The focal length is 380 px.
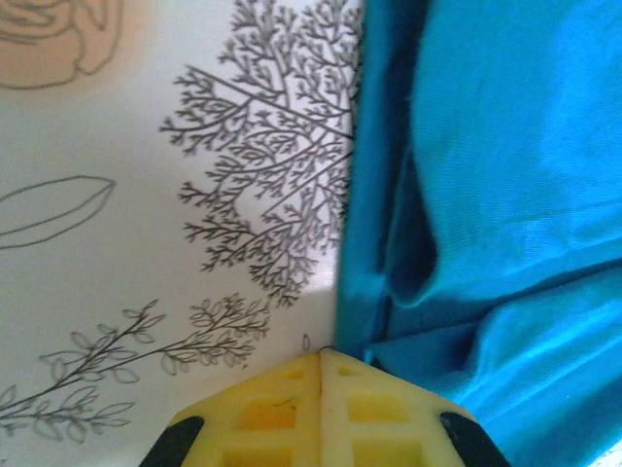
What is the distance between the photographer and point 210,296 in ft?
0.244

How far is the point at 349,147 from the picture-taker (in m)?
0.078

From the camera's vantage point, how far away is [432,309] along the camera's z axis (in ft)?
0.345

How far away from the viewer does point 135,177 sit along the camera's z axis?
0.200 ft

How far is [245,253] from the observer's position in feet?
0.246

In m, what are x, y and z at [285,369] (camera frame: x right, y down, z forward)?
(-0.006, 0.029, 0.081)

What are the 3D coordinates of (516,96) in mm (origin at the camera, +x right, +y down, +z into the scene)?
(49, -33, 90)

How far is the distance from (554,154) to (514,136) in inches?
0.75

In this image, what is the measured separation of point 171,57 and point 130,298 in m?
0.041

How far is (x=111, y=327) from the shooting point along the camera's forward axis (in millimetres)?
67

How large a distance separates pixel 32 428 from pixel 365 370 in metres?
0.062

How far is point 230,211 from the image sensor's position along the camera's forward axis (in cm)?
7.1

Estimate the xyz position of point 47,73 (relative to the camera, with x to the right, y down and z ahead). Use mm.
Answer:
(-37, -22, 51)

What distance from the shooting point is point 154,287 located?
0.224ft

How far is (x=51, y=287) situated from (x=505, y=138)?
101mm

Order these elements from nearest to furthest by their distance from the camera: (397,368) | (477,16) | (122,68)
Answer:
1. (122,68)
2. (477,16)
3. (397,368)

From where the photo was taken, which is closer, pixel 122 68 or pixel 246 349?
pixel 122 68

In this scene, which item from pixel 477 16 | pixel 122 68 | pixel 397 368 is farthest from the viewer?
pixel 397 368

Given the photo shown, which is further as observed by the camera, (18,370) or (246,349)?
(246,349)

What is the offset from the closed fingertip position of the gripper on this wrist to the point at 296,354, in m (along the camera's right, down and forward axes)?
(-0.006, -0.006, -0.003)

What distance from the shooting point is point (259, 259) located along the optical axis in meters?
0.077

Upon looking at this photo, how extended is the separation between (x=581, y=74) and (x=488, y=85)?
3.3 cm

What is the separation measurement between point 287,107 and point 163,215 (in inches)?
1.15

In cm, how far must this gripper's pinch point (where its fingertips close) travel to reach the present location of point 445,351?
3.9

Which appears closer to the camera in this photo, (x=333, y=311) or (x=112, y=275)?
(x=112, y=275)

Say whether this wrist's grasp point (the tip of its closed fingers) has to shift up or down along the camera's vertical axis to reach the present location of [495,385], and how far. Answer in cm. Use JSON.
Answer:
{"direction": "down", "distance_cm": 1.8}

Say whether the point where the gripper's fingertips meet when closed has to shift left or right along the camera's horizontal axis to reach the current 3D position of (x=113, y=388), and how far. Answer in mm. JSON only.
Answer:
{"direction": "left", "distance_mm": 40}
